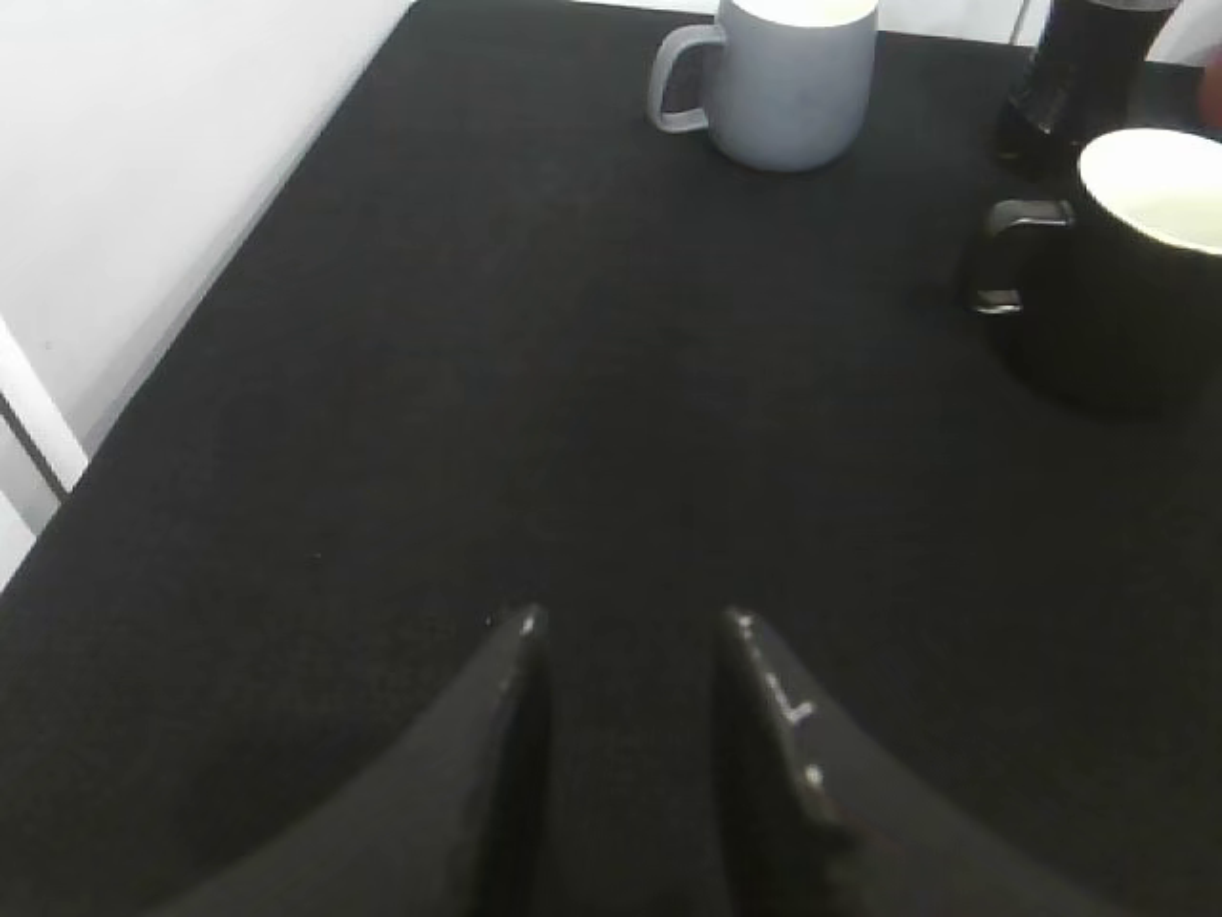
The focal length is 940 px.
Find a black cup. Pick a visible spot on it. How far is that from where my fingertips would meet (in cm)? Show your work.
Where the fingertips would meet: pixel (628, 674), depth ≈ 12.0 cm
Black cup: pixel (1096, 285), depth ≈ 37.7 cm
Ahead = object depth - fingertip depth = 37.7 - 12.0 = 25.7 cm
Right of the fingertips ≈ 19.1 cm
Down from the fingertips ≈ -8.8 cm
Distance = √(ahead² + right² + down²) = √(25.7² + 19.1² + (-8.8)²) = 33.2 cm
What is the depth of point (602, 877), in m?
0.264
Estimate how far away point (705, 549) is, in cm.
33.8
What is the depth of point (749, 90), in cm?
46.7
